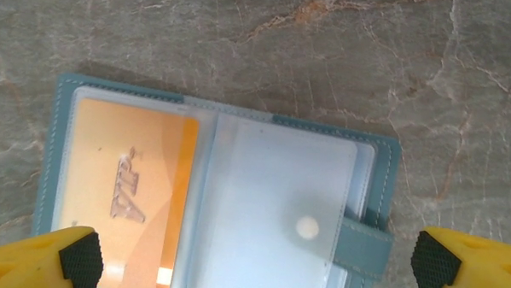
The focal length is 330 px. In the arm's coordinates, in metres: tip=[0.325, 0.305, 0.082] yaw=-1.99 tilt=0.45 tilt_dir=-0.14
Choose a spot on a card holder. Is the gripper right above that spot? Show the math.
Card holder: pixel (281, 226)
Spot straight below the gripper: (271, 194)
Offset right in the picture ≈ 0.004 m
Offset up in the picture ≈ -0.015 m
Picture right, in the arm's axes = (cos(yaw), sin(yaw)) = (cos(-1.99), sin(-1.99)) = (-0.407, -0.913)
Picture up, in the arm's axes = (-sin(yaw), cos(yaw)) = (0.913, -0.407)
Move = offset right * picture right + offset up * picture up = 0.004 * (-0.407, -0.913) + (-0.015) * (0.913, -0.407) = (-0.015, 0.002) m
Goal = tip + move = (0.325, 0.305) + (-0.015, 0.002) = (0.310, 0.307) m
Length of the move = sqrt((-0.015)^2 + 0.002^2) = 0.015 m
Lined up (within 0.02 m)? 0.015 < 0.02, so yes
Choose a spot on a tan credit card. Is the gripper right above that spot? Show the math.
Tan credit card: pixel (129, 161)
Spot straight below the gripper: (271, 194)
Offset right in the picture ≈ -0.064 m
Offset up in the picture ≈ 0.013 m
Picture right, in the arm's axes = (cos(yaw), sin(yaw)) = (cos(-1.99), sin(-1.99)) = (-0.407, -0.913)
Picture up, in the arm's axes = (-sin(yaw), cos(yaw)) = (0.913, -0.407)
Move = offset right * picture right + offset up * picture up = -0.064 * (-0.407, -0.913) + 0.013 * (0.913, -0.407) = (0.038, 0.053) m
Goal = tip + move = (0.325, 0.305) + (0.038, 0.053) = (0.363, 0.358) m
Length of the move = sqrt(0.038^2 + 0.053^2) = 0.065 m
Lined up (within 0.02 m)? 0.065 >= 0.02, so no
